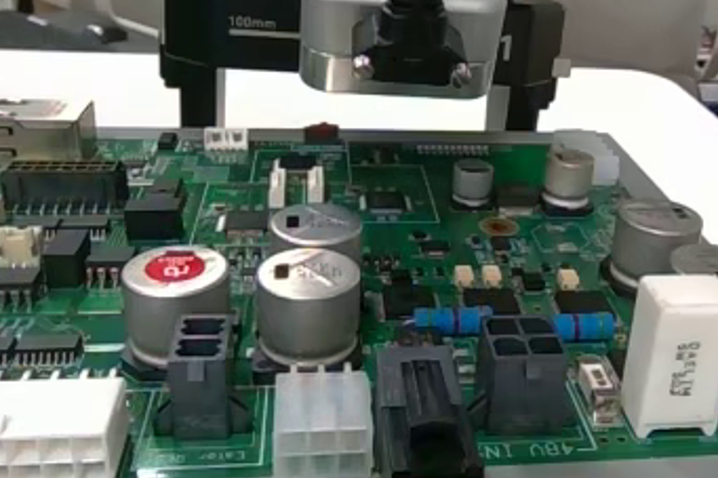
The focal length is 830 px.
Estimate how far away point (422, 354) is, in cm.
13.1
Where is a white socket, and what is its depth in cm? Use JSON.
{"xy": [327, 424], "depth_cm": 11.7}
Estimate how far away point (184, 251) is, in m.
0.149
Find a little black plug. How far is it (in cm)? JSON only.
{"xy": [424, 424], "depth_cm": 11.5}
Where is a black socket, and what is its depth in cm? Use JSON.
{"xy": [521, 350], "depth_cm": 13.1}
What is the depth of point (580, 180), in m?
0.213
